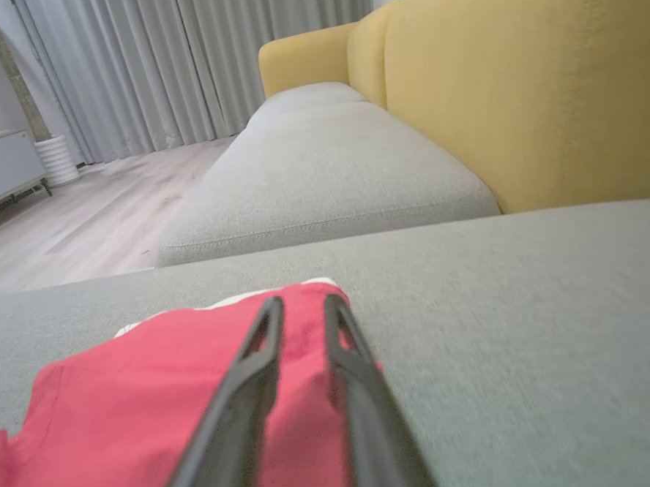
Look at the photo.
<question>Please give distance of the point at [429, 374] from the point at [643, 63]. Answer in cm.</question>
<answer>45.2</answer>
<question>The point at [137, 316]: less than 10 centimeters from camera? Reply YES or NO.</question>
<answer>NO</answer>
<question>The point at [38, 180] vs the point at [185, 319], which is nearer the lens?</question>
<answer>point at [185, 319]</answer>
<question>Which of these is closer to the viewer: the point at [608, 352] or the point at [174, 109]?</question>
<answer>point at [608, 352]</answer>
<question>which is nearer, the point at [429, 374] or the point at [643, 63]</question>
<answer>point at [429, 374]</answer>
